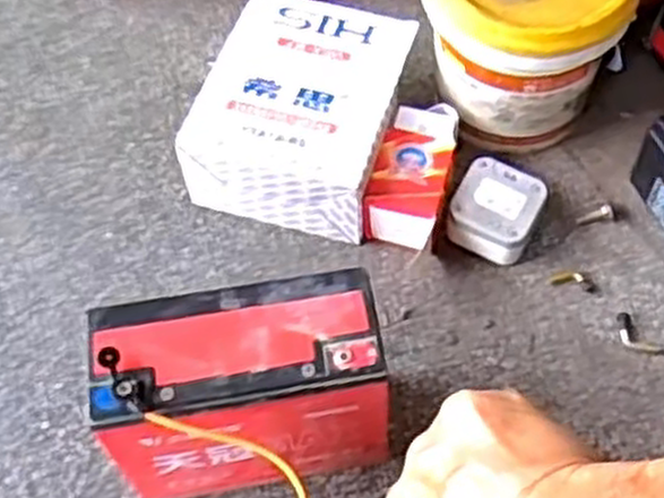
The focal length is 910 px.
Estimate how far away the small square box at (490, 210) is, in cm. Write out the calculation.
Edge pixels: (514, 166), (474, 254)
Physical size ≈ 8.4 cm
Apparent size = √((514 − 474)² + (254 − 166)²) = 97 px
Depth = focal length × physical size / apparent size = 910 × 8.4 / 97 = 78.8 cm
